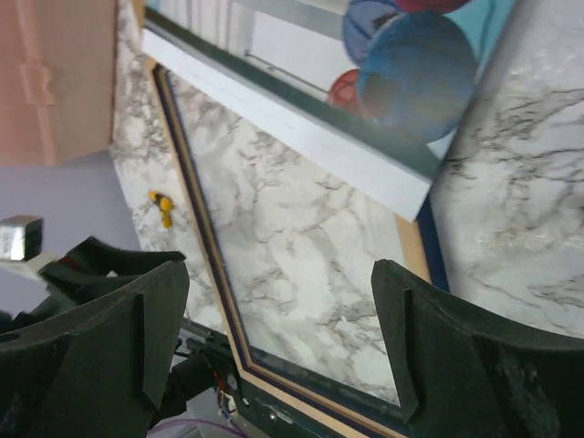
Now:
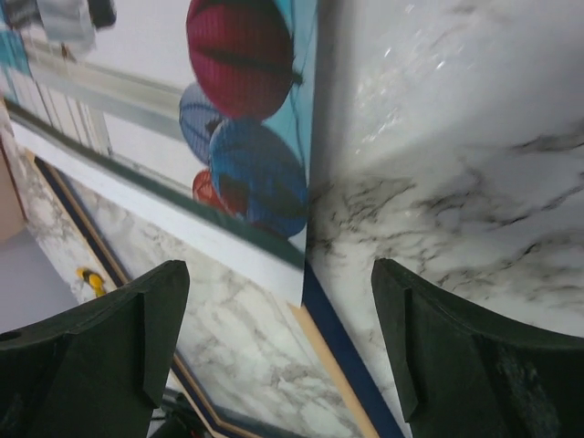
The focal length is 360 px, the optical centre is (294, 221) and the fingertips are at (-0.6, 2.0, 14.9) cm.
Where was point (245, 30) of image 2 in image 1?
out of view
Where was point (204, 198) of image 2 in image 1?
[340, 101]
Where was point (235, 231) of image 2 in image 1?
[363, 138]
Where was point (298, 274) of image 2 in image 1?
[423, 184]
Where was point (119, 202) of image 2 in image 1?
[236, 108]
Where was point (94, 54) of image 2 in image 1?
out of view
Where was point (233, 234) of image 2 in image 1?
[358, 141]
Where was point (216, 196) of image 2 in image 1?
[356, 98]
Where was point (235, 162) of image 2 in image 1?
[395, 61]
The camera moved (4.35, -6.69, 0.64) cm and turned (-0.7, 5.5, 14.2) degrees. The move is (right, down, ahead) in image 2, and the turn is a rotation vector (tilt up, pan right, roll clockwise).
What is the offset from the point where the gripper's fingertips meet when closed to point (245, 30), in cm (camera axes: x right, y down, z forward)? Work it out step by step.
Same point in image 1: out of view, so can't triangulate
Depth by eye ≈ 14.8 cm
Right of the camera = (x − centre x) × depth / focal length = (245 − 294) × 14.8 / 360 = -2.0 cm
Down from the camera = (y − centre y) × depth / focal length = (30 − 221) × 14.8 / 360 = -7.9 cm
From the fingertips = (right, down, depth) − fingertips = (-2.0, -7.9, 14.8) − (-0.6, 2.0, 14.9) = (-1.4, -9.9, -0.1) cm
Between the fingers? no
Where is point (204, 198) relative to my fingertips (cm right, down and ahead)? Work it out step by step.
Same point in image 1: (340, 101)
Lens distortion: small
With the camera's turn undone = (340, 101) rotated by (0.7, -5.5, -14.2) degrees = (274, 93)
Shift in y = 93 − 198 = -105 px
Pixels from centre = 93 − 221 = -128 px
Depth = (focal length × move down − pixels from centre × move ahead) / shift = (360 × (-6.69) − (-128) × 0.64) / (-105) = (-2408.4 − (-81.92)) / (-105) = -2326.48 / (-105) = 22.2 cm
Right of the camera = (x − centre x) × depth / focal length = (204 − 294) × 22.2 / 360 = -5.5 cm
Down from the camera = (y − centre y) × depth / focal length = (198 − 221) × 22.2 / 360 = -1.4 cm
From the fingertips = (right, down, depth) − fingertips = (-5.5, -1.4, 22.2) − (-0.6, 2.0, 14.9) = (-4.9, -3.4, 7.3) cm
Between the fingers? no
